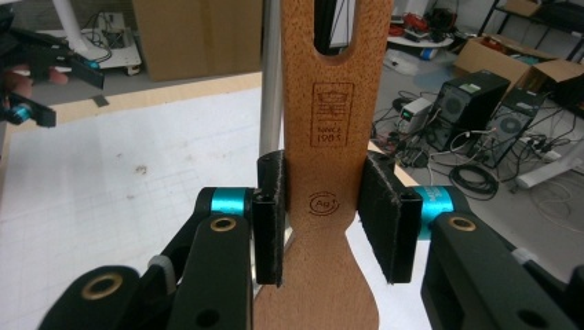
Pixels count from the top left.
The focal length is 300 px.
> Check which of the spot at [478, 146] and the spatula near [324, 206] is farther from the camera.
spot at [478, 146]
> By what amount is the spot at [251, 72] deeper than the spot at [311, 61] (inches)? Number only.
83.6
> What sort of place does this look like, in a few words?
A cluttered workshop or lab
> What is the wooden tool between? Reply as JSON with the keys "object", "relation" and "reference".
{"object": "wooden tool", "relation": "between", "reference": "two black gripper jaws"}
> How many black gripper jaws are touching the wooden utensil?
Two black jaws are touching it, one on each side.
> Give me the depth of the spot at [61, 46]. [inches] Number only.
14.3
